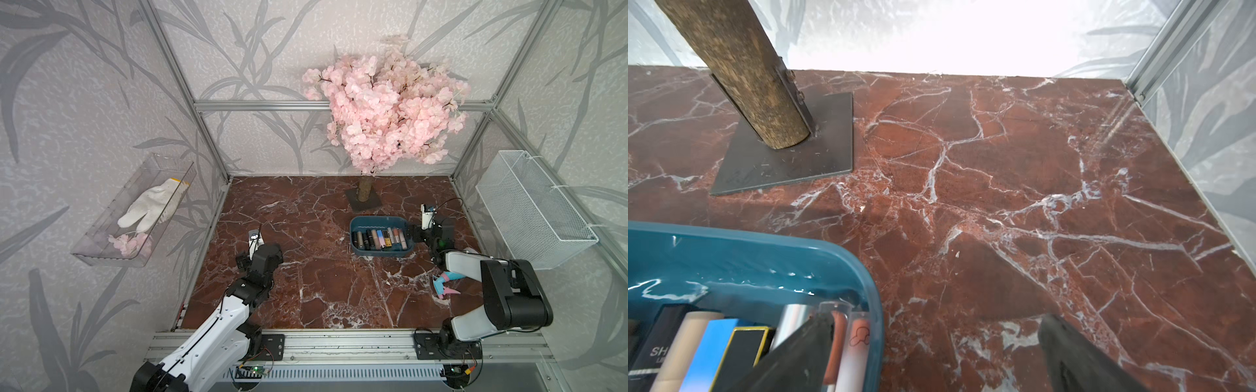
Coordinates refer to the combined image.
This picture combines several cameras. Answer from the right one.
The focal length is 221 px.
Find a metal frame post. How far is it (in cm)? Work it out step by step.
Pixel: (1171, 43)
Edge pixels: (1159, 32), (1185, 53)
Apparent size = √((1185 − 1159)² + (53 − 32)²) = 33 px
Physical size ≈ 4.6 cm
Depth = focal length × physical size ÷ apparent size = 221 × 4.6 ÷ 33 = 30.8 cm
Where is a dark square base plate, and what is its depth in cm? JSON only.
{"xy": [818, 147], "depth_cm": 26.2}
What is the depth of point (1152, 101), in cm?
36.1
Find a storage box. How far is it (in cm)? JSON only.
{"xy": [745, 264], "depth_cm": 15.9}
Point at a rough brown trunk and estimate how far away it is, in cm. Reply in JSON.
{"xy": [740, 67], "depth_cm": 18.7}
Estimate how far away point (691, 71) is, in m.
0.365
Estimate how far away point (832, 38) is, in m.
0.359
